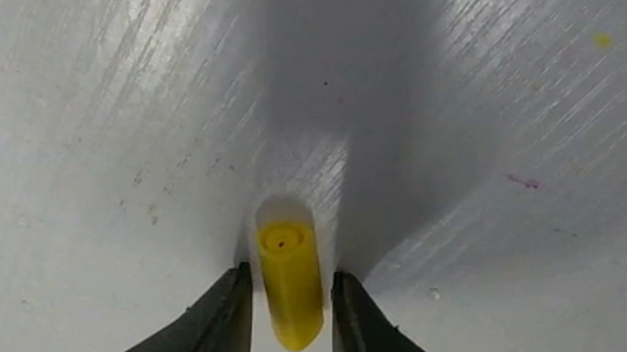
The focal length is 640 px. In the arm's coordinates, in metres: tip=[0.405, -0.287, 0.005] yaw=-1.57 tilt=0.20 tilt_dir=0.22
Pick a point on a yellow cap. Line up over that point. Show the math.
Yellow cap: at (285, 243)
Going straight down, the gripper lands at: (293, 283)
Gap right in the image ~ -0.001 m
Gap up in the image ~ 0.017 m
Image right, in the arm's axes = (cos(yaw), sin(yaw)) = (cos(-1.57), sin(-1.57)) = (0.001, -1.000)
Image up, in the arm's axes = (-sin(yaw), cos(yaw)) = (1.000, 0.001)
Move = gap right * image right + gap up * image up = -0.001 * (0.001, -1.000) + 0.017 * (1.000, 0.001) = (0.017, 0.001) m
Target = tip + move = (0.405, -0.287) + (0.017, 0.001) = (0.422, -0.286) m
Distance to move = sqrt(0.017**2 + 0.001**2) = 0.017 m
Lined up to begin with (within 0.02 m)? 0.017 < 0.02, so yes
